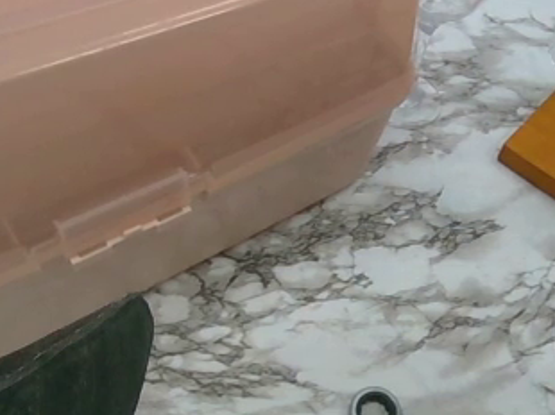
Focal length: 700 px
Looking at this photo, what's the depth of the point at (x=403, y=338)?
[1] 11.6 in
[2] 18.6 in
[2] 18.6 in
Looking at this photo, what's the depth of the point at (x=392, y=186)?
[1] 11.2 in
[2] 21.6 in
[2] 21.6 in
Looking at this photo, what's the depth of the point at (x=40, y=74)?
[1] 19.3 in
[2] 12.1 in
[2] 12.1 in
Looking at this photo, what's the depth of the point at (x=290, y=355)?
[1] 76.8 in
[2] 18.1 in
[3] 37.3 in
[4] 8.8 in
[2] 18.1 in
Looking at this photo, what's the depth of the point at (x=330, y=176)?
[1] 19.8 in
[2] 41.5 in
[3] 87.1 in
[1] 19.8 in
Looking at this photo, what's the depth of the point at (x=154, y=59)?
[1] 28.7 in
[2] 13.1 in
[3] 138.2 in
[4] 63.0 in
[2] 13.1 in
